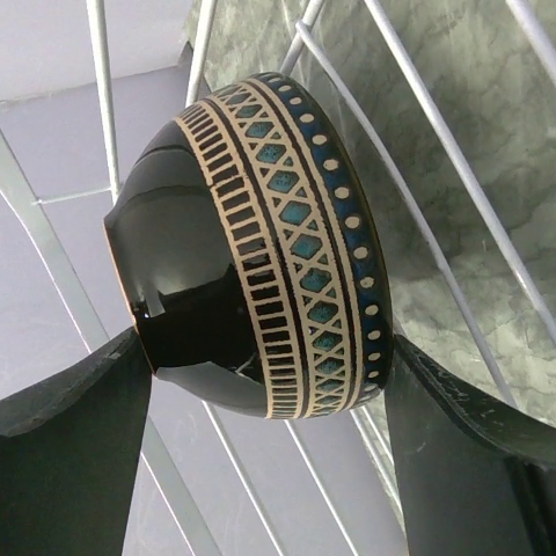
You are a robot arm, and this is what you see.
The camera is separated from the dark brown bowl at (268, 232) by 10.9 cm.
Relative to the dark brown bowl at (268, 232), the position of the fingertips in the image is lower.
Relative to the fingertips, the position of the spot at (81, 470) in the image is lower.
